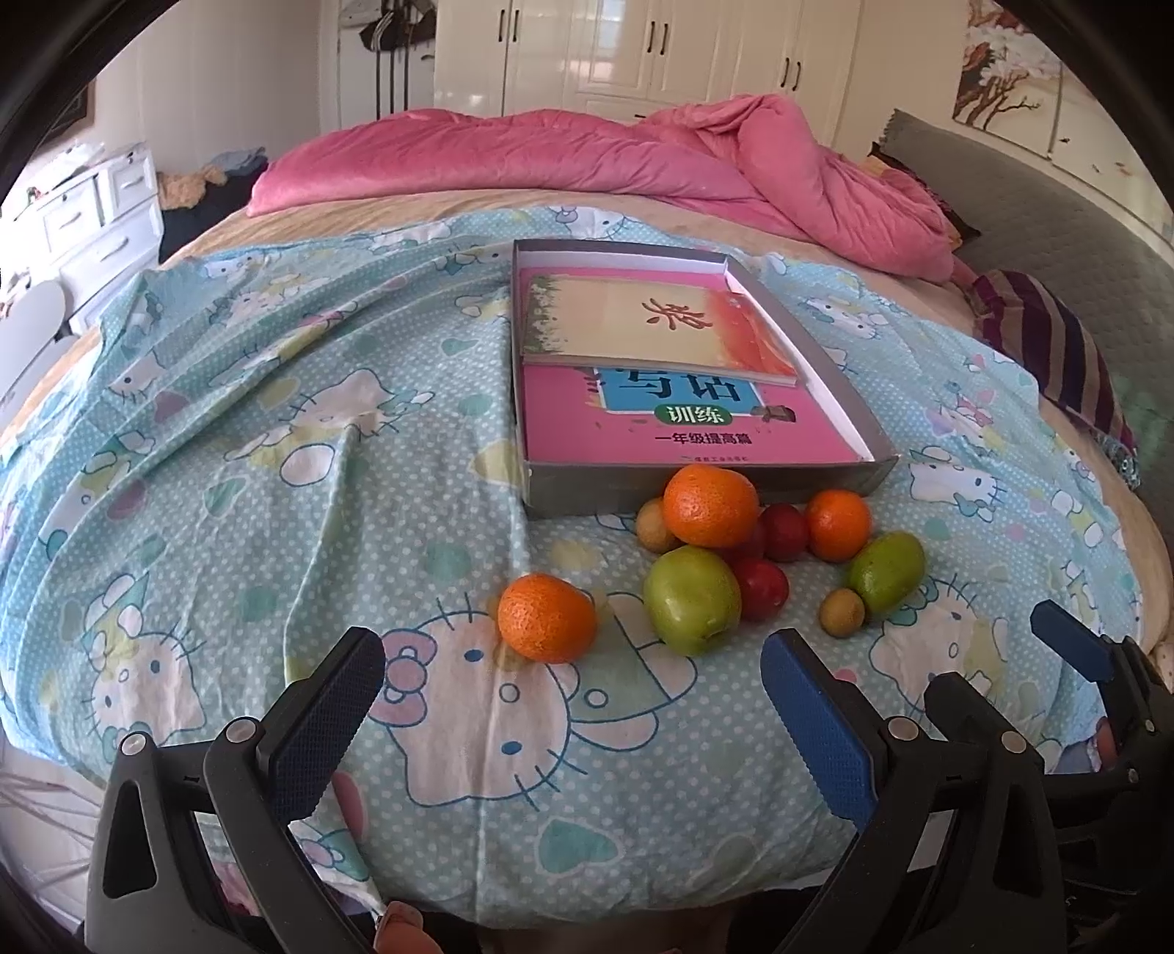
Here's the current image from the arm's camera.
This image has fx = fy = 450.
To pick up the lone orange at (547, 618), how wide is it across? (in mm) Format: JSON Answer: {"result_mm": 39}
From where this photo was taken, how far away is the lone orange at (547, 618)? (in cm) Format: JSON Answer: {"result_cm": 15.8}
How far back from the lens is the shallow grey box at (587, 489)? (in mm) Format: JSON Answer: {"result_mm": 214}
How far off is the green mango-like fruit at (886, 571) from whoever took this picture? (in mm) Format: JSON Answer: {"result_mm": 180}
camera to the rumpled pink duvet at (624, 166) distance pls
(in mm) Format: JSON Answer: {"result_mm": 616}
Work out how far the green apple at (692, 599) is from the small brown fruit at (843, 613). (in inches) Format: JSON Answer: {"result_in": 3.3}
